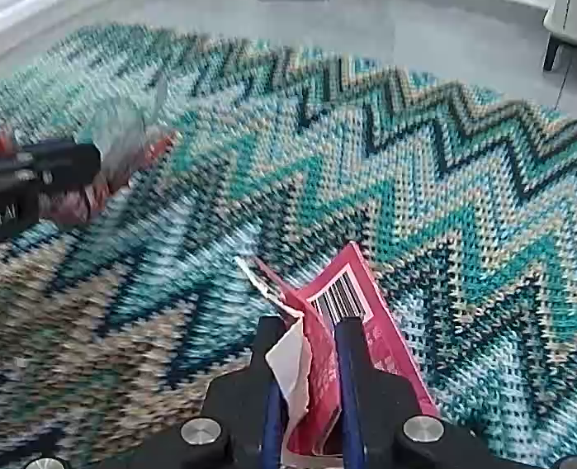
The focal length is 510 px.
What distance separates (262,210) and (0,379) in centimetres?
14.5

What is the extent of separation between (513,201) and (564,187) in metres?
0.034

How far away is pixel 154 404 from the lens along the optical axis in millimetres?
176

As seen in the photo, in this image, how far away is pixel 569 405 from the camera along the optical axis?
156 millimetres

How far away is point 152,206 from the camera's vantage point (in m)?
0.252

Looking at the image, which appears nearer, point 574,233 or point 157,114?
point 574,233

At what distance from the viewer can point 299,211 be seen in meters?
0.239

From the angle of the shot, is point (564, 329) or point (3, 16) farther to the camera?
point (3, 16)

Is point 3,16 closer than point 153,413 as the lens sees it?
No

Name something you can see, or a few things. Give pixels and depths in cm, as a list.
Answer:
- torn red packet (381, 333): 13.5 cm

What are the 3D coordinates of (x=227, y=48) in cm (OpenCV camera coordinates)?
(-4.8, -14.3, 37.3)

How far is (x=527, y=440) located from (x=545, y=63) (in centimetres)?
136.6

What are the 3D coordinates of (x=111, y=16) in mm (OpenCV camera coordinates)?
(-709, -846, 1788)

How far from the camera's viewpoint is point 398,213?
0.232 meters

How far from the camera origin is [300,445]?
4.47 inches

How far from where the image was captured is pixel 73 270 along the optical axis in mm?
226

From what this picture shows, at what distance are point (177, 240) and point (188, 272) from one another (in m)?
0.020

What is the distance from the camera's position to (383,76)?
320 millimetres
